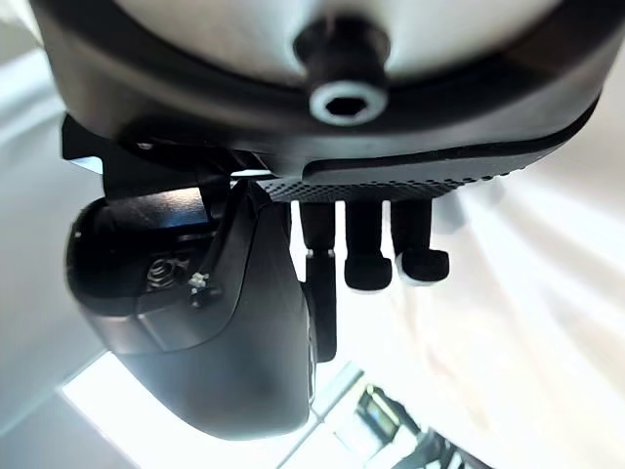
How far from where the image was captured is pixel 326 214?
0.460 feet

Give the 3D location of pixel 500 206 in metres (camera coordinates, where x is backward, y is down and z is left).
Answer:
(-0.155, -0.017, -0.095)

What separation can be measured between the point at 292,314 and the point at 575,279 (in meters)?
0.159

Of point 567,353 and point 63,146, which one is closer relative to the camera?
point 63,146

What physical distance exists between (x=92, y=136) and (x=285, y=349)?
0.206 ft

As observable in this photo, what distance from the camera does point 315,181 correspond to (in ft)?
0.236

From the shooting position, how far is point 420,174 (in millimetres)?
72

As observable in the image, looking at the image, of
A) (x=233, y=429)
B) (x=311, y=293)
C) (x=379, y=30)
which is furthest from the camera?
(x=311, y=293)

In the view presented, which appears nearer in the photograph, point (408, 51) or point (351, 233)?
point (408, 51)

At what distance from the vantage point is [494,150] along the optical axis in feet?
0.199

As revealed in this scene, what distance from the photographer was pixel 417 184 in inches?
3.39

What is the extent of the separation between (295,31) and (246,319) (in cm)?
4.9

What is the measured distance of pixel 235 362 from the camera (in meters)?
0.061

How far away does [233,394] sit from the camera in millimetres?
66

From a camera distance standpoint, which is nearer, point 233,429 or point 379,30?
point 379,30

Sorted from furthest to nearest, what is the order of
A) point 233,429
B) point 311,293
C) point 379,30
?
1. point 311,293
2. point 233,429
3. point 379,30

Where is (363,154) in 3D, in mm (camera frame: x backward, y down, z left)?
(-59, -17, -9)

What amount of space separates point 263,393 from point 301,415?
24 millimetres

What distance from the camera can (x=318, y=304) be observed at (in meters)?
0.138

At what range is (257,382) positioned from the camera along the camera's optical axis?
68 millimetres

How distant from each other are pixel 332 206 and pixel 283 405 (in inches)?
3.44

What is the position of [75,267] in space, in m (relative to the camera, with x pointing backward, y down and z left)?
(-0.052, 0.005, 0.043)

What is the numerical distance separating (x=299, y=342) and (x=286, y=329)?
11 millimetres
